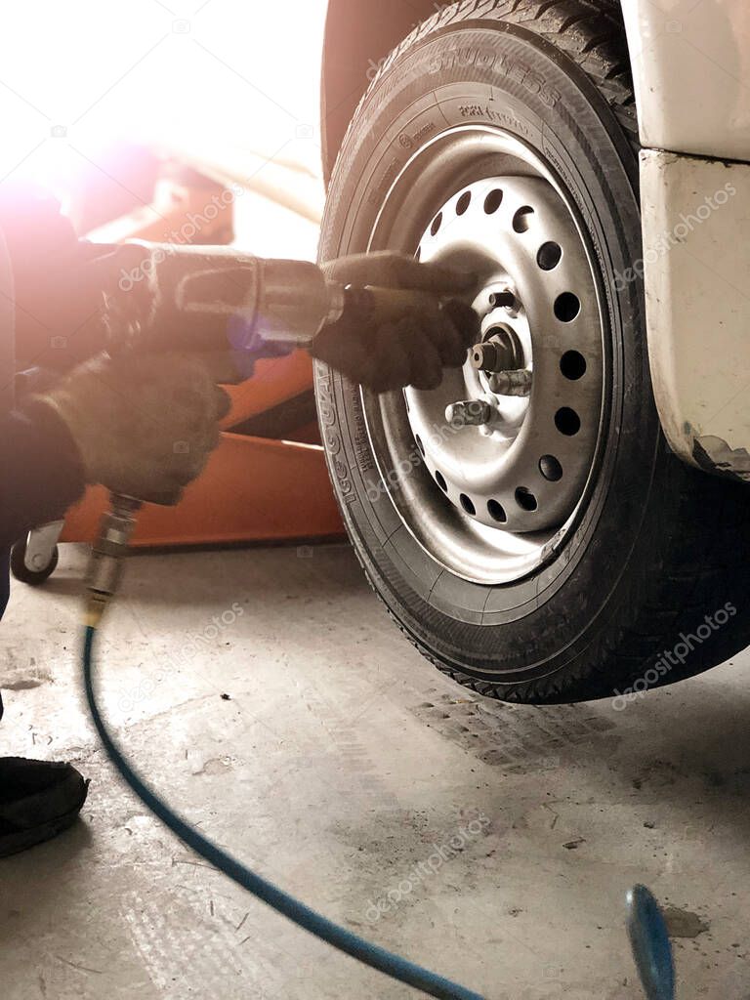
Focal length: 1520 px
Query: Estimate how far from the lens the work glove near [144, 419] is. In m, please. Leave out the unit.
Result: 1.066
Query: Report the point-to-point distance between the pneumatic impact wrench near [212, 323] and the hose coupling fitting near [109, 555]. In m, please. Leave out the unit.
Result: 0.182
Query: distance the work glove near [144, 419] and the steel wheel rim near [526, 446]
In m, please. Leave out the unit.
Result: 0.311
Query: What depth does the camera see the hose coupling fitting at, in m? Leave out the unit.
Result: 1.060
Query: What's the camera's distance to the steel wheel rim, in m? Leave out the unit.
Result: 1.200
Query: Find the depth of the surface at [111, 460]. In m, please. Leave out the unit.
Result: 1.080
Query: Compute the depth of the pneumatic impact wrench in camera coordinates. In m, please. Leave out the unit.
Result: 1.094
Query: Ranking the surface at [361, 650] and the surface at [96, 413] by distance from the camera, which comes out farther?
Result: surface at [361, 650]
